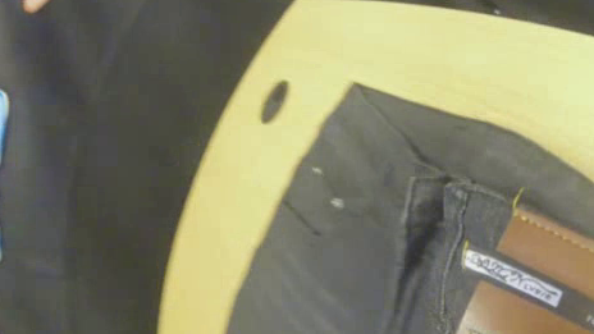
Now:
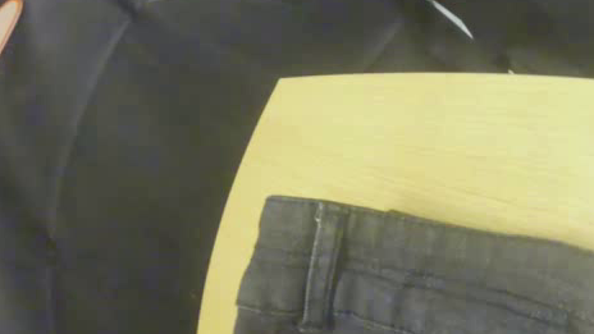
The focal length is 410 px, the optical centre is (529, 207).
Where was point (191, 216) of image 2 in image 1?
[207, 101]
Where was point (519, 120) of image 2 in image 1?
[416, 42]
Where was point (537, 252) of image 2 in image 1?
[396, 109]
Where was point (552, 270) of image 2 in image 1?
[400, 118]
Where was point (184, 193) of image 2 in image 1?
[206, 83]
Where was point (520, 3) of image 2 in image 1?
out of view
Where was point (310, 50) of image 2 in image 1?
out of view
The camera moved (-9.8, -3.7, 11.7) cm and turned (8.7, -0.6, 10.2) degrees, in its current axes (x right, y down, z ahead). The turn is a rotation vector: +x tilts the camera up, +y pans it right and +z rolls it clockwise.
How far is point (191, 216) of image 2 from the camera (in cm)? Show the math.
Same point in image 1: (207, 101)
Lens distortion: too large to triangulate
Depth by eye ≈ 40.7 cm
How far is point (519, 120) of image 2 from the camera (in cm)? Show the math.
Same point in image 1: (416, 42)
Lens distortion: too large to triangulate
Depth by eye ≈ 18.1 cm
